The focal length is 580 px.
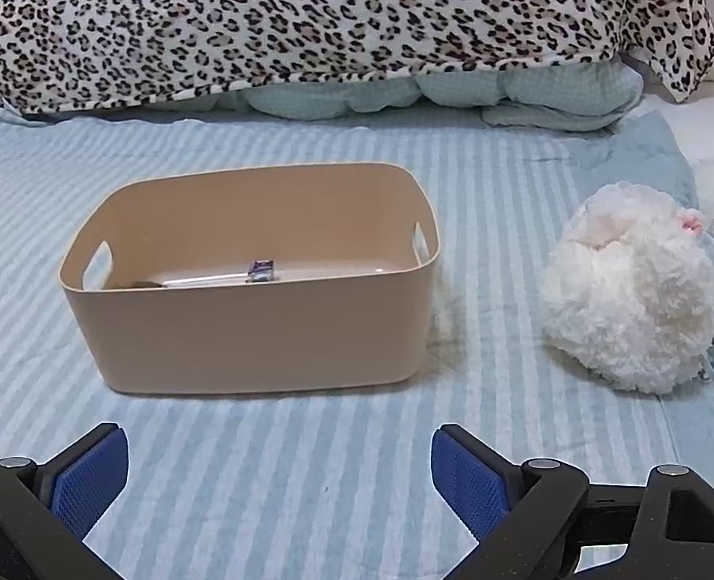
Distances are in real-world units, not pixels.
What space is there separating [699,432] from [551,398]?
137 millimetres

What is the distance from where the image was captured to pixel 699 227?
510mm

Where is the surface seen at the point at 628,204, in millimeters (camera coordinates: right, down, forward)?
(248, -77, 493)

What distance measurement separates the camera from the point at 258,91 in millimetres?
934

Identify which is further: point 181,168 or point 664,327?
point 181,168

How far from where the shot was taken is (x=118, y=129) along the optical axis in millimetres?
923

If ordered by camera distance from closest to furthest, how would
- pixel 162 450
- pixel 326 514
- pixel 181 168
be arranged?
pixel 326 514
pixel 162 450
pixel 181 168

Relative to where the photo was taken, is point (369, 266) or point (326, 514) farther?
point (369, 266)

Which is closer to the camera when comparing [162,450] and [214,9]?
[162,450]

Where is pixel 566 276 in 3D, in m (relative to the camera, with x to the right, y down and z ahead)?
(0.171, -0.011, 0.462)

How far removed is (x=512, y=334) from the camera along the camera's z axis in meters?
0.517

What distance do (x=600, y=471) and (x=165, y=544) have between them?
314 millimetres

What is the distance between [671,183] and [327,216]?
0.491m

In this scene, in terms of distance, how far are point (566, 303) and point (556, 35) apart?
1.766ft

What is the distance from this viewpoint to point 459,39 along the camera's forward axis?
2.721 feet

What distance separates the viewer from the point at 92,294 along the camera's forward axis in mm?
386

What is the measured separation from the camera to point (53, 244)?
25.23 inches

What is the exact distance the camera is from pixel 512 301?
0.556m

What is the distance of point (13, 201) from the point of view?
728mm

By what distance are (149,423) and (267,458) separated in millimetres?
102

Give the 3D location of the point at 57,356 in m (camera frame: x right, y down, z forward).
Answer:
(-0.274, 0.061, 0.491)

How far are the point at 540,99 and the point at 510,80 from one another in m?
0.060

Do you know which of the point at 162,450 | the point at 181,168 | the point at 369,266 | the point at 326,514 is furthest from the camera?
the point at 181,168
